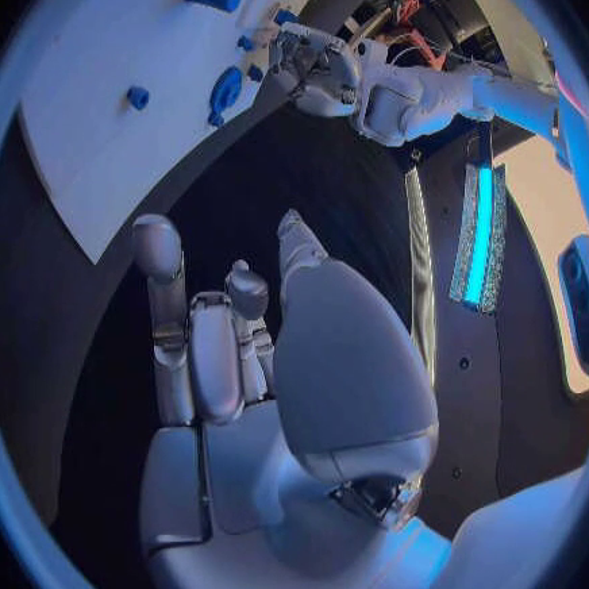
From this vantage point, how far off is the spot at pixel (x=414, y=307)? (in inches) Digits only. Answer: 62.9
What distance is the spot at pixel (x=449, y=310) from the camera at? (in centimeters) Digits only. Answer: 129.0
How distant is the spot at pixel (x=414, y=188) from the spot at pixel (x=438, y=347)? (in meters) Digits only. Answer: 2.008
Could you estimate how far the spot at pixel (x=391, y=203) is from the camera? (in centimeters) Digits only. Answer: 174.2
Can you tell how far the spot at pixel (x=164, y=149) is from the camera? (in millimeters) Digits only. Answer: 165
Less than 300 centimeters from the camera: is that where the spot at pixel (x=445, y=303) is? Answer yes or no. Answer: yes
